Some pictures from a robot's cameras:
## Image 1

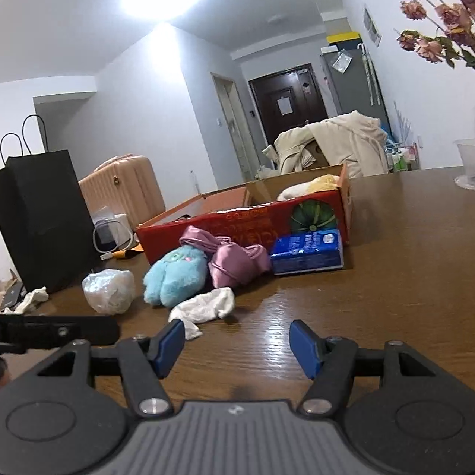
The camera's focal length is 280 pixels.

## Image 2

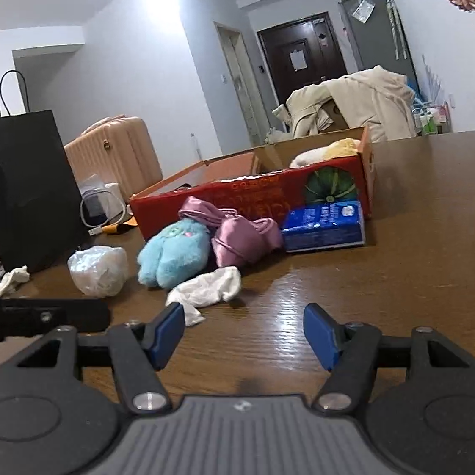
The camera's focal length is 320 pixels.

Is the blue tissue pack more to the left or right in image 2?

Right

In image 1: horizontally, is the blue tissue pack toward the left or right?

Right

